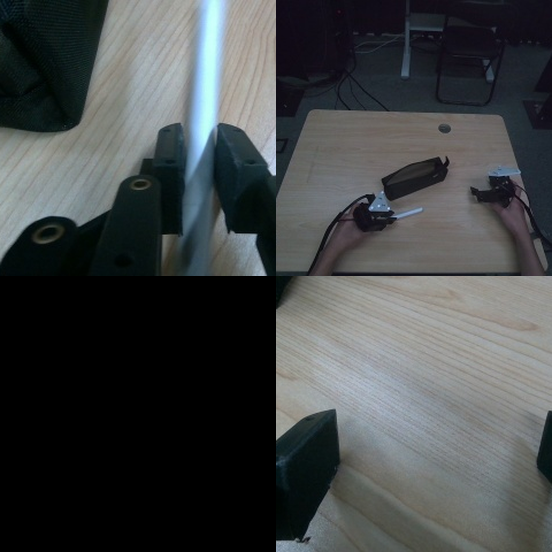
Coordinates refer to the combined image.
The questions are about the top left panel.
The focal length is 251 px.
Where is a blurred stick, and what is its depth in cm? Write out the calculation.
Position in the image: (204, 108)
Endpoints: (186, 136), (214, 138)
Size in pixels = sqrt((214 - 186)**2 + (138 - 136)**2) = 28 px
Real size ~ 1.1 cm
Depth = focal length * real size / size in pixels = 251 * 1.1 / 28 = 9.9 cm
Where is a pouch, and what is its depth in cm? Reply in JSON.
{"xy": [13, 57], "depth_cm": 7.4}
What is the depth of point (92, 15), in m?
0.113
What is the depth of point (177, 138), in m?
0.090
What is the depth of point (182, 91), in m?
0.127
